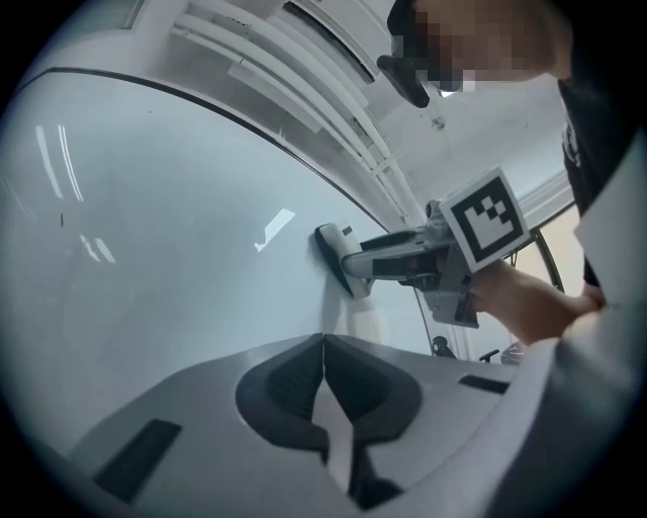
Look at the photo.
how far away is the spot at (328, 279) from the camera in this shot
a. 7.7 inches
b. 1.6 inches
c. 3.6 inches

a

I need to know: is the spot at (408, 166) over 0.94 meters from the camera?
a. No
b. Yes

b

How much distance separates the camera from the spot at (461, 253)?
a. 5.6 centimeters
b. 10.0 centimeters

b

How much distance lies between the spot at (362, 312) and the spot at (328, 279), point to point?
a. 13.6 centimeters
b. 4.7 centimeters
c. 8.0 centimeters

c

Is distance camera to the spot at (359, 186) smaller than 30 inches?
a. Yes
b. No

b

